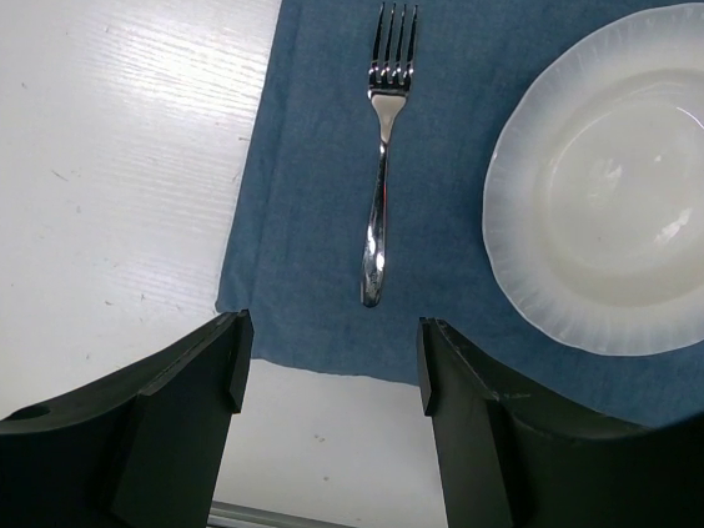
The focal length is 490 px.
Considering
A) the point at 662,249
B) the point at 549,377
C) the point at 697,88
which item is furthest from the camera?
the point at 549,377

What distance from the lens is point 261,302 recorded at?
1.136 feet

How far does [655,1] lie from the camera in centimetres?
28.9

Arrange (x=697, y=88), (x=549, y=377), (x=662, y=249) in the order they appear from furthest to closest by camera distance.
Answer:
(x=549, y=377) > (x=662, y=249) > (x=697, y=88)

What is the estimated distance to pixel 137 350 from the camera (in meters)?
0.363

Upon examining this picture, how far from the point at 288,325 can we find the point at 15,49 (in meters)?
0.244

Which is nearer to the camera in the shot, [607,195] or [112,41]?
[112,41]

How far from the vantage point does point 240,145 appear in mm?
317

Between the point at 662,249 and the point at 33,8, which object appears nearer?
the point at 33,8

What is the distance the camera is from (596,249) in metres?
0.331

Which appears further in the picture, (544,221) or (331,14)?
(544,221)

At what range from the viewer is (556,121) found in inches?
11.19

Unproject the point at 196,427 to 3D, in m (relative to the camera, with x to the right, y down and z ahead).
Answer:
(-0.035, 0.037, 0.109)

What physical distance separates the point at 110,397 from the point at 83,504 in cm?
2.2

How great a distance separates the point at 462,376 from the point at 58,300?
1.130 ft

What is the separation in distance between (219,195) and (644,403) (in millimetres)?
352

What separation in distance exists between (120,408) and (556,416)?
68 millimetres

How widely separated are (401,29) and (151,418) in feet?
0.883

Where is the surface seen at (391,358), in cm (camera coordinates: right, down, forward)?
(2.9, 7.0, 36.1)

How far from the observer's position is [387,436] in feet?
1.275

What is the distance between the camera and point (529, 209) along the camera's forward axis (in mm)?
304

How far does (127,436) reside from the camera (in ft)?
0.252

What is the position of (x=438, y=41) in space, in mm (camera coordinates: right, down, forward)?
(52, -133, 296)
